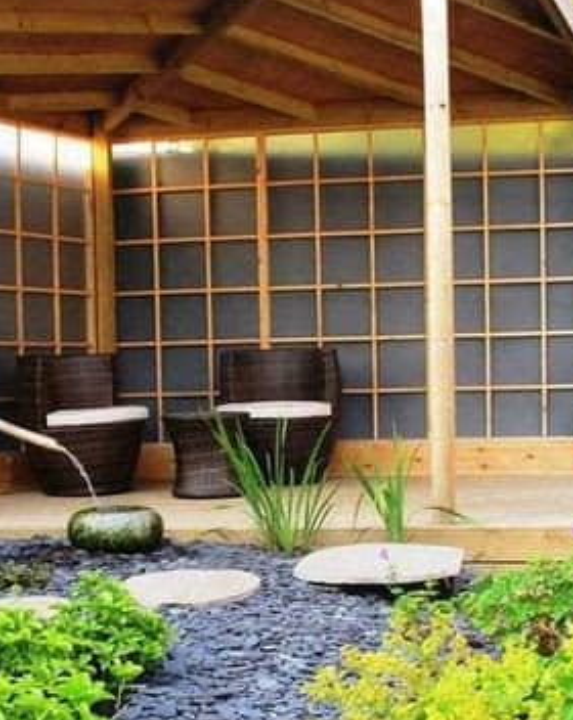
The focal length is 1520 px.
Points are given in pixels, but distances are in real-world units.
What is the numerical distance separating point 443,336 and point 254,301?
3.34m

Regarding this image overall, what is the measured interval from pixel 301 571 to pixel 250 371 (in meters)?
3.52

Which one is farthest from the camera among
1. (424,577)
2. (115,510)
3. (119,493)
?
(119,493)

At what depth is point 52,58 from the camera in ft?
25.3

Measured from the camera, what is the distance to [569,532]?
19.0 feet

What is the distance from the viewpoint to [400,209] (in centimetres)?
874

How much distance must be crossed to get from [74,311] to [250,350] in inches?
51.5

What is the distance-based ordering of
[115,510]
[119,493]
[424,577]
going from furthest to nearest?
[119,493] > [115,510] > [424,577]

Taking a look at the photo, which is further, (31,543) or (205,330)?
(205,330)

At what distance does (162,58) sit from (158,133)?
0.92m

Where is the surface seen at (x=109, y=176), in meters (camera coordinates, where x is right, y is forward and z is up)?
(-1.05, 9.14, 1.08)

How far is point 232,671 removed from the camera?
11.6ft

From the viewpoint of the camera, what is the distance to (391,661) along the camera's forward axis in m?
2.72

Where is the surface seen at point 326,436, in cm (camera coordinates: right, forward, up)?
(21, 790, -40)

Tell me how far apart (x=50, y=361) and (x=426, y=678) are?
17.5ft

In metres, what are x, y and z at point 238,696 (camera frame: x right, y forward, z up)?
(-0.11, 3.34, -0.75)

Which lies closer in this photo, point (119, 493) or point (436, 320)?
point (436, 320)

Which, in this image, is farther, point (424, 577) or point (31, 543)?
point (31, 543)

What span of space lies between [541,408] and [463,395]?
438 mm

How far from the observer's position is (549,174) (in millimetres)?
8631

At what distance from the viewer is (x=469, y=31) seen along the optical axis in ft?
25.4

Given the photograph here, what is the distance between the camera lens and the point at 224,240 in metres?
8.99

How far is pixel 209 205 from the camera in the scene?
354 inches
